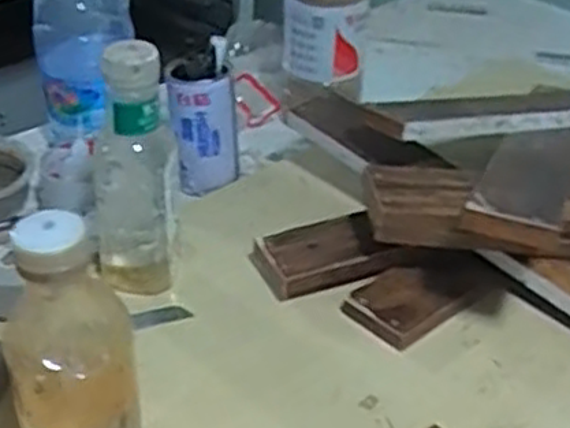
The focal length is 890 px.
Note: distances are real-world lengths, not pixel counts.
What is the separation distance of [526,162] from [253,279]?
238mm

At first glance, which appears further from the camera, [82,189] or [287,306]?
[82,189]

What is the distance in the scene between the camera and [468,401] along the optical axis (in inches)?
25.51

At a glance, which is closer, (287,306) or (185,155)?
(287,306)

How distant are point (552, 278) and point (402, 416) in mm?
175

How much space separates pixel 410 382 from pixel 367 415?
47mm

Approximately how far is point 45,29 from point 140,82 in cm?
27.5

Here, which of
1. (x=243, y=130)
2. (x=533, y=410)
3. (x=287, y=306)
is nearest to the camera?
(x=533, y=410)

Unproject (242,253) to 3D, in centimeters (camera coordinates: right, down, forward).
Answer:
(-3.8, 3.5, 78.4)

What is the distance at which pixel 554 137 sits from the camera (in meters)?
0.835

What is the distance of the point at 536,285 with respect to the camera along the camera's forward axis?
72.3 centimetres

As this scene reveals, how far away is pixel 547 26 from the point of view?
47.93 inches

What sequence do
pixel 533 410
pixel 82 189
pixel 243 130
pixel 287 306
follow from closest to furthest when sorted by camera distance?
pixel 533 410, pixel 287 306, pixel 82 189, pixel 243 130

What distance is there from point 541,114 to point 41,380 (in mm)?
541

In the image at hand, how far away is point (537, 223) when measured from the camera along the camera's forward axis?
617 millimetres

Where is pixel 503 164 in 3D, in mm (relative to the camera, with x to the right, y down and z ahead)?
(167, -37, 716)

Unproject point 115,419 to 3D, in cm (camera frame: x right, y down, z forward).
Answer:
(-9.5, 11.5, 48.8)

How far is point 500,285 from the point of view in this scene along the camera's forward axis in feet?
2.434

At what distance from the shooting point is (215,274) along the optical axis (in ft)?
2.493

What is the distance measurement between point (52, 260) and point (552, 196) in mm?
408

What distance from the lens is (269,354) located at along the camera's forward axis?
67.4cm

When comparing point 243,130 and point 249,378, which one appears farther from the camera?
point 243,130

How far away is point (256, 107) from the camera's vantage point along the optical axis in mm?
994
